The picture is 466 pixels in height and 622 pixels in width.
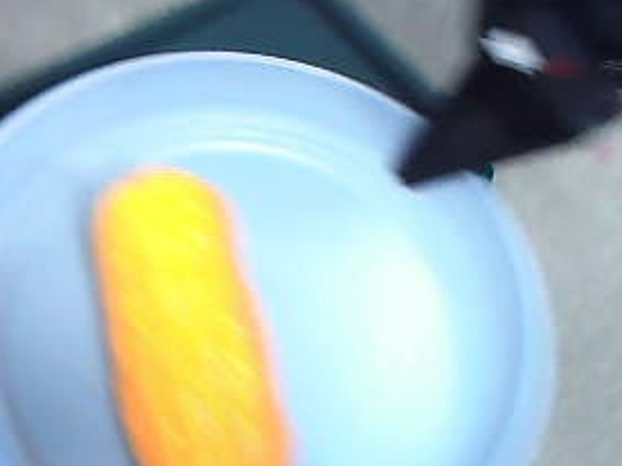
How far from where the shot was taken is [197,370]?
32.5 centimetres

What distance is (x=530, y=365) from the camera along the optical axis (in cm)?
38.2

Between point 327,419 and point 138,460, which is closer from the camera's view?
point 138,460

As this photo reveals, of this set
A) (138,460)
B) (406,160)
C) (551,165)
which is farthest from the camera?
(551,165)

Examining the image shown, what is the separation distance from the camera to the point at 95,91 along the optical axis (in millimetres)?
396

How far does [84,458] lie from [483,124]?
0.569 feet

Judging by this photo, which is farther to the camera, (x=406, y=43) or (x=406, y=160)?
(x=406, y=43)

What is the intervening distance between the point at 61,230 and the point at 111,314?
0.152 ft

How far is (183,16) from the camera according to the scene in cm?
52.5

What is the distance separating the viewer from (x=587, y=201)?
1.677 ft

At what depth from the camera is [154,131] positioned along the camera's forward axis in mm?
406

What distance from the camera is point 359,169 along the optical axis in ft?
1.370

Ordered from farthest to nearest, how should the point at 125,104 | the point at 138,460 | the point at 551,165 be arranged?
the point at 551,165 → the point at 125,104 → the point at 138,460

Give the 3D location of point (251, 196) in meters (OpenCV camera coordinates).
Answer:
(-0.023, -0.014, 0.405)

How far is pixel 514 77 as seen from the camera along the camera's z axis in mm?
334

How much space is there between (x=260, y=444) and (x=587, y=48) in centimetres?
16.5

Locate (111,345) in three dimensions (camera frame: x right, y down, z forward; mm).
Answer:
(-66, 38, 349)

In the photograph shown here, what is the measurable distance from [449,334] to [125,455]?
13.6 cm

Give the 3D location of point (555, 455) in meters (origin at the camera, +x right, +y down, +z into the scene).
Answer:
(0.105, 0.096, 0.426)

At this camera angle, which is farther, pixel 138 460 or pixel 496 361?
pixel 496 361

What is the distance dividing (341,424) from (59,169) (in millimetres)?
139

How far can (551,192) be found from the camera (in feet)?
1.674

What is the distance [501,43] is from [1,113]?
241 mm
